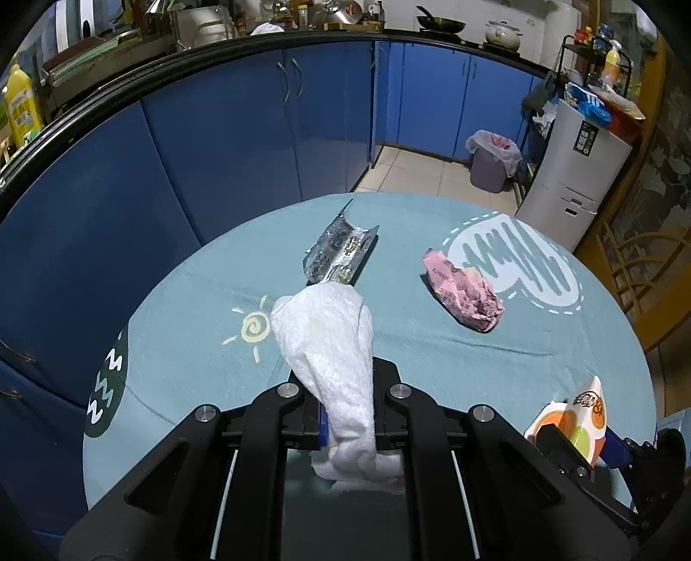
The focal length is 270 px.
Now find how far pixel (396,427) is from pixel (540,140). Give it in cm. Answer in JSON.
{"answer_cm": 154.7}

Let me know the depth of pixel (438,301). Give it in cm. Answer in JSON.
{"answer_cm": 18.7}

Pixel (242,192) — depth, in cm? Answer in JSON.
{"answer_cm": 51.6}

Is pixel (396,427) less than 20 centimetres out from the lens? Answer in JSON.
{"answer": true}

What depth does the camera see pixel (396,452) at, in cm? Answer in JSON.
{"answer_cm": 7.2}

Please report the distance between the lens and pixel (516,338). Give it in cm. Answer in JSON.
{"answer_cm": 16.6}

